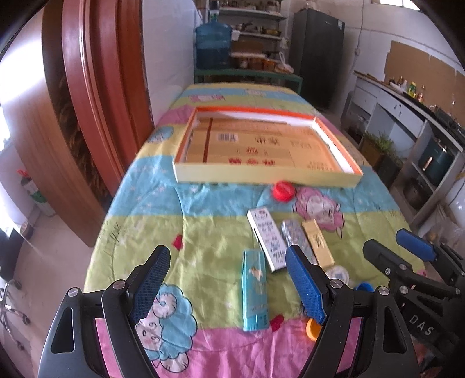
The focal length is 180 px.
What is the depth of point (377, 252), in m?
0.104
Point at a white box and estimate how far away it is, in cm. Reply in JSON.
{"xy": [266, 238], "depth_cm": 18.5}
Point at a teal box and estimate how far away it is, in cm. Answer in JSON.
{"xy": [255, 291], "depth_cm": 14.8}
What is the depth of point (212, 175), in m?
0.240
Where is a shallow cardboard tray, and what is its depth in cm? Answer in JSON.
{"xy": [261, 177], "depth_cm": 24.4}
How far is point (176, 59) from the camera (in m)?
0.512
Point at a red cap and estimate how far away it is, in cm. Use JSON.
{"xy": [282, 190], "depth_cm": 23.2}
